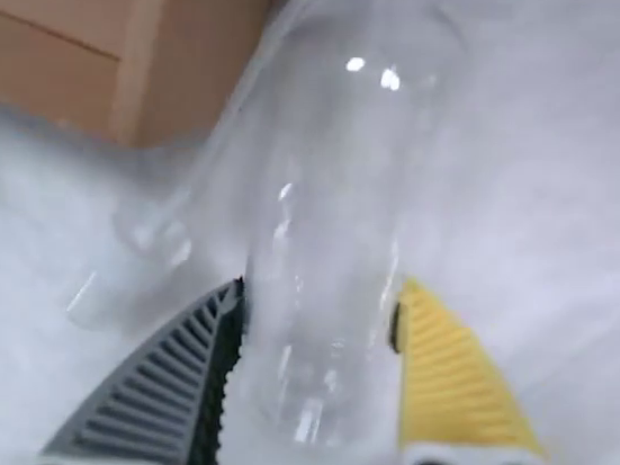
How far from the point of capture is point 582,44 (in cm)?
12.2

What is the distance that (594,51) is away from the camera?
0.123 m

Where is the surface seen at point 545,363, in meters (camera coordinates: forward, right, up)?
(0.146, 0.066, -0.037)

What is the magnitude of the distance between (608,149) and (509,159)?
0.023 meters

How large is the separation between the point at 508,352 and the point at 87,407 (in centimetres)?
11.2

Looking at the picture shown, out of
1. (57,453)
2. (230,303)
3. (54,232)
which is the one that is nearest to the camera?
(57,453)

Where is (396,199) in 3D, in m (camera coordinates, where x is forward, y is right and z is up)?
(0.136, 0.023, 0.009)

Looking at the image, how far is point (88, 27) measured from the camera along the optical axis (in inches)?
5.74

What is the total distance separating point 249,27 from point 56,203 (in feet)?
0.273

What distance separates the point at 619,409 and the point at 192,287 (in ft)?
0.424

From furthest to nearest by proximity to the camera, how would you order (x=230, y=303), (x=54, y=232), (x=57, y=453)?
1. (x=54, y=232)
2. (x=230, y=303)
3. (x=57, y=453)

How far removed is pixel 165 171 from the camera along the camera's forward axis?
0.153 m

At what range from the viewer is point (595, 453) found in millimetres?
150

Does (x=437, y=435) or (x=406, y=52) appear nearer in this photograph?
(x=437, y=435)

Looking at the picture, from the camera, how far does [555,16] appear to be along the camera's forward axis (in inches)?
4.78

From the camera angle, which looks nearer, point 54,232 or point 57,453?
point 57,453

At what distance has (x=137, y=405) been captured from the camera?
0.089 m

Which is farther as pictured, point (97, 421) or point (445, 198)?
point (445, 198)

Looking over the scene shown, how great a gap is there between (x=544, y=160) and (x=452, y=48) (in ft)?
0.123

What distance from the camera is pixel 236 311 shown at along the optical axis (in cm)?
12.1

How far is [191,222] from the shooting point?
0.157 meters

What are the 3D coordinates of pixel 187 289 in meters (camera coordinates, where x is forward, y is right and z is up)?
(0.162, -0.039, -0.018)

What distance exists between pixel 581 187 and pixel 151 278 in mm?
129
